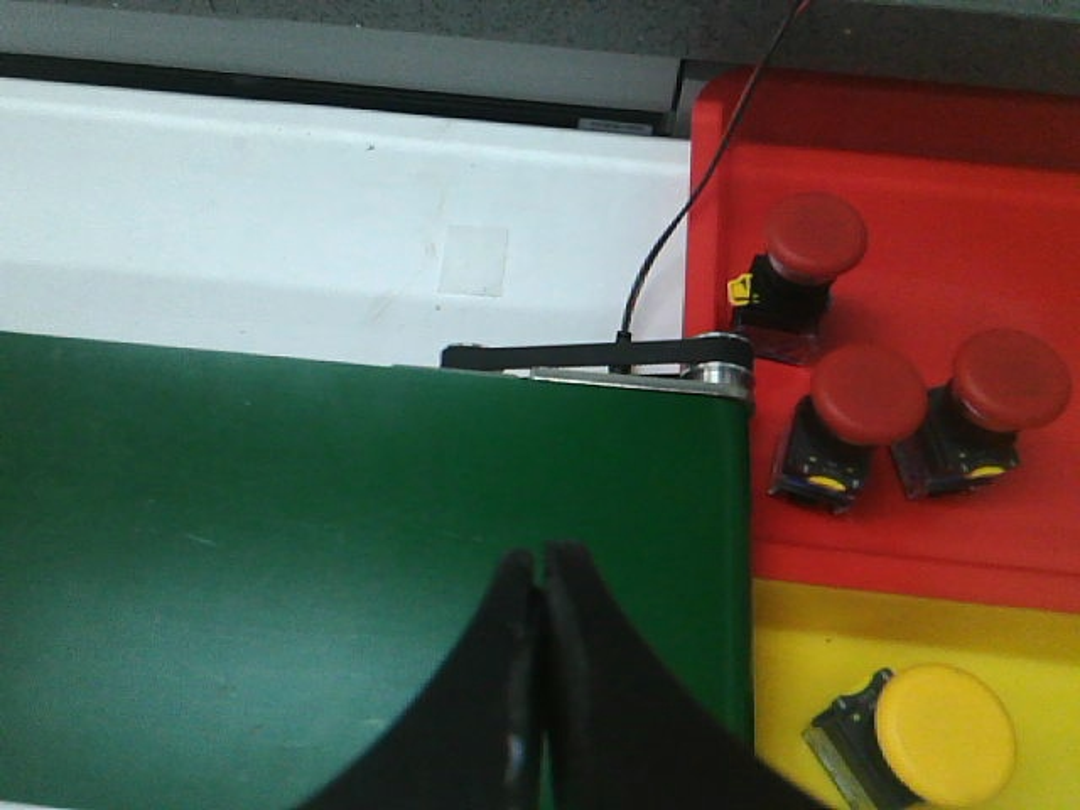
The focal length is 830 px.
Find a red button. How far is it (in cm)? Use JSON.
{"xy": [1015, 383], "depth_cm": 28.5}
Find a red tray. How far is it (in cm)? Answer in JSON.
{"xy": [962, 178], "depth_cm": 42.0}
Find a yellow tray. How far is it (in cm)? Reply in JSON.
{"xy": [827, 640], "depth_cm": 31.6}
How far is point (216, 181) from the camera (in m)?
0.421
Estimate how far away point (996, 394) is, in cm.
28.4
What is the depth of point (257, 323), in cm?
38.2
